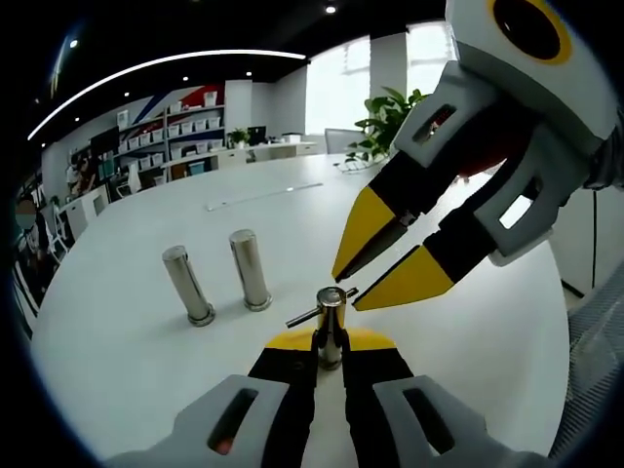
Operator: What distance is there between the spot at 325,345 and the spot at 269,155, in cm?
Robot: 427.4 centimetres
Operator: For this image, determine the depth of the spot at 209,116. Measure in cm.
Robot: 384.4 centimetres
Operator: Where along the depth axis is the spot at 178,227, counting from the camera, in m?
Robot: 0.297 metres
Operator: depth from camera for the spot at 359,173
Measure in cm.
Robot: 68.9 centimetres
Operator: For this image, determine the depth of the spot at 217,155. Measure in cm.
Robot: 235.0 centimetres
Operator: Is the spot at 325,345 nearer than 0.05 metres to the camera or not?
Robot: No
